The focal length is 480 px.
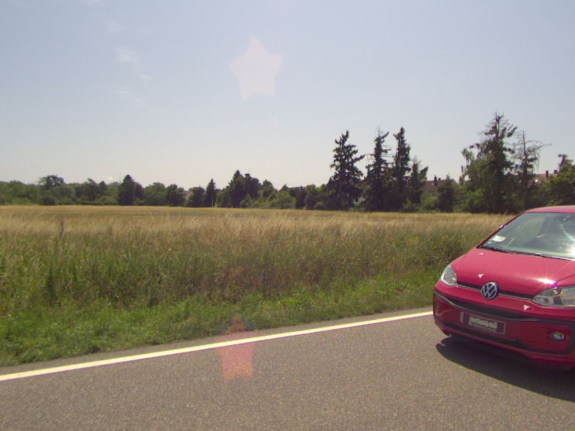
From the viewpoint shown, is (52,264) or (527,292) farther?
(52,264)

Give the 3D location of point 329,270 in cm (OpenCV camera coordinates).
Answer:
(68, 88, 811)

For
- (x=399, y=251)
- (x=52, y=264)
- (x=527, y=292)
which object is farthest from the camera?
(x=399, y=251)

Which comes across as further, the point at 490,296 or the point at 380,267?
the point at 380,267

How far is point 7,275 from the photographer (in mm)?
5936

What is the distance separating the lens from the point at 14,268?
246 inches

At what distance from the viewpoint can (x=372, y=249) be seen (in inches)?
359

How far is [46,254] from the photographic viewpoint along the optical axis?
7.15 metres

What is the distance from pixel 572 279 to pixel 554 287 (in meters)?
0.18

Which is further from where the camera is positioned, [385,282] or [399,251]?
[399,251]

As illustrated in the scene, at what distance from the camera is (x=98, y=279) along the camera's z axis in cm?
632

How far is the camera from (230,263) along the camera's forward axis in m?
7.62

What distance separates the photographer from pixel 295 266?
7778mm

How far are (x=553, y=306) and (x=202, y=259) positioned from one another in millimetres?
4559

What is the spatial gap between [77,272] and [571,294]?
5.67m

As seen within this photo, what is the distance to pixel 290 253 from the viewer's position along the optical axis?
7.87 meters

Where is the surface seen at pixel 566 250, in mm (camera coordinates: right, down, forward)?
(2984, 356, 5311)

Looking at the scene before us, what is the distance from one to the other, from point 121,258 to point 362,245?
4310 mm

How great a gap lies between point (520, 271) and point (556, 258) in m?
0.36

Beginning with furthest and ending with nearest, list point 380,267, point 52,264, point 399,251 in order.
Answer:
point 399,251, point 380,267, point 52,264

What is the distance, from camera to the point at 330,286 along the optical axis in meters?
7.57

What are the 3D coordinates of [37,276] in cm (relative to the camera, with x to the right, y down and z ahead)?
(-316, 74, 593)

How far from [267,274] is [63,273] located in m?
2.97
